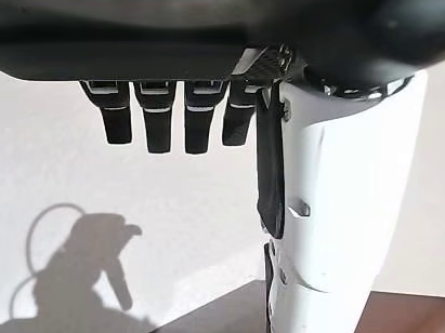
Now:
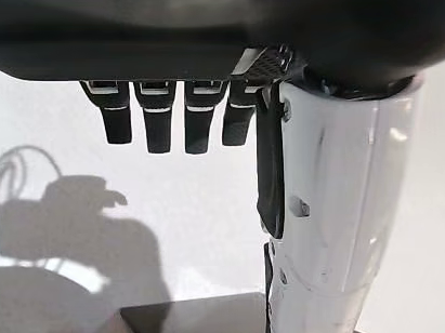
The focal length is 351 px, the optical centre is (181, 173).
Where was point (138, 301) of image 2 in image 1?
[140, 331]
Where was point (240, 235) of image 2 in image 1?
[222, 231]
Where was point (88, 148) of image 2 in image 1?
[43, 200]
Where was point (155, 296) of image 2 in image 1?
[156, 321]
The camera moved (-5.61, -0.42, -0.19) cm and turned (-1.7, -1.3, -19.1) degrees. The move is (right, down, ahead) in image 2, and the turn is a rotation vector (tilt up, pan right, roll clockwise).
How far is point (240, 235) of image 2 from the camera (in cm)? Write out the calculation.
In image 1: (222, 231)
Lens distortion: small
Without the rotation = (222, 231) rotated by (1.7, 1.3, 19.1) degrees = (210, 232)
Shift in x = 210 − 240 = -30 px
Pixels from centre = 210 − 181 = 29 px
Depth = (focal length × move right − pixels from centre × move ahead) ÷ shift = (351 × (-5.61) − 29 × (-0.19)) ÷ (-30) = (-1969.11 − (-5.51)) ÷ (-30) = -1963.6 ÷ (-30) = 65.5 cm
